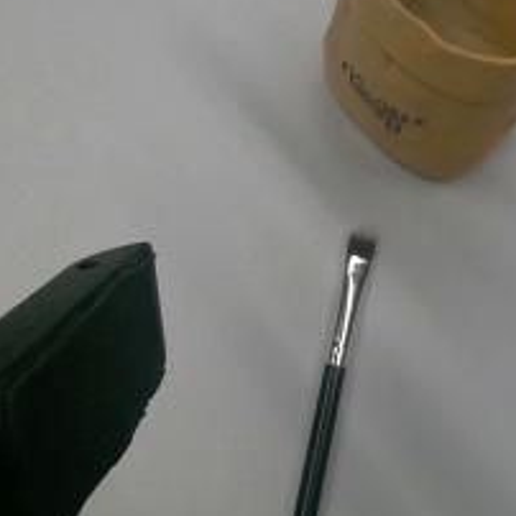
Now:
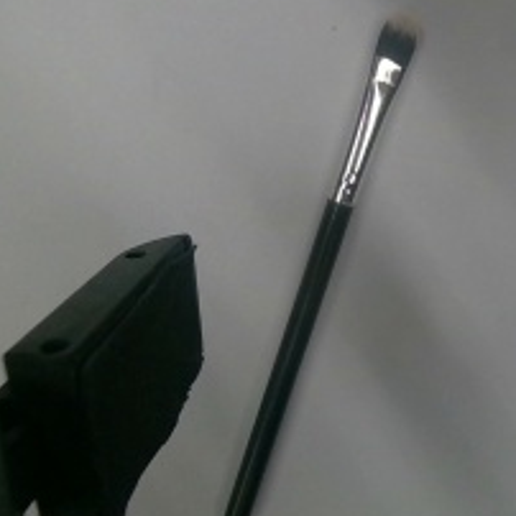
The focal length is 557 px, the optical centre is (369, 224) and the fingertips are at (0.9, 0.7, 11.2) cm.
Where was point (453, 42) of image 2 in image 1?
[402, 239]
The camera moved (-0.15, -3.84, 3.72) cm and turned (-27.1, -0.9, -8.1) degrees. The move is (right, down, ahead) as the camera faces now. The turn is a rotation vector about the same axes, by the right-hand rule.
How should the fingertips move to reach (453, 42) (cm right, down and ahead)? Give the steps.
Match in image 1: (402, 239)
Lens distortion: small
With the camera's turn undone = (402, 239) rotated by (27.1, 0.9, 8.1) degrees = (432, -35)
Disparity in y = -35 - 42 = -77 px
Pixels from centre = -35 - 224 = -259 px
Depth = (focal length · move down - pixels from centre · move ahead) / disparity = (557 · (-3.84) - (-259) · 3.72) / (-77) = (-2138.88 - (-963.48)) / (-77) = -1175.4 / (-77) = 15.3 cm
Right of the camera = (x - centre x) · depth / focal length = (453 - 369) · 15.3 / 557 = 2.3 cm
Down from the camera = (y - centre y) · depth / focal length = (42 - 224) · 15.3 / 557 = -5.0 cm
Offset = (right, down, depth) - fingertips = (2.3, -5.0, 15.3) - (0.9, 0.7, 11.2) = (1.4, -5.7, 4.1) cm
Between the fingers? no
